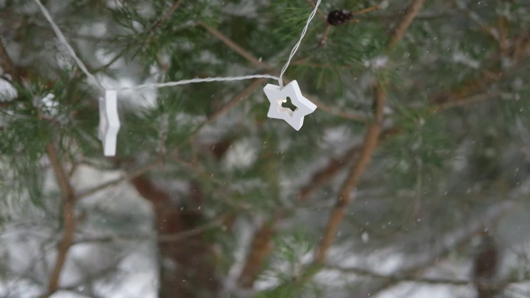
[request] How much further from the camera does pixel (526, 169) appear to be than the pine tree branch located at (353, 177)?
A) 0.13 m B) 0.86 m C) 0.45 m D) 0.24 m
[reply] C) 0.45 m
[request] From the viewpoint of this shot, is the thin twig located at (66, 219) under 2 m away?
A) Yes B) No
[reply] A) Yes
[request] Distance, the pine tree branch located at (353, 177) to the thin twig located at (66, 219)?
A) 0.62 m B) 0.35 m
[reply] B) 0.35 m
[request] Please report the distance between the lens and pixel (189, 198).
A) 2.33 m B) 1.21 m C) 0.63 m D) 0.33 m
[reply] B) 1.21 m
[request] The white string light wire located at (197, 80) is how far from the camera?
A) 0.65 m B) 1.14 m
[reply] A) 0.65 m
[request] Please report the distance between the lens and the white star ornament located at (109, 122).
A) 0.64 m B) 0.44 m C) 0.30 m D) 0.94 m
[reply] A) 0.64 m
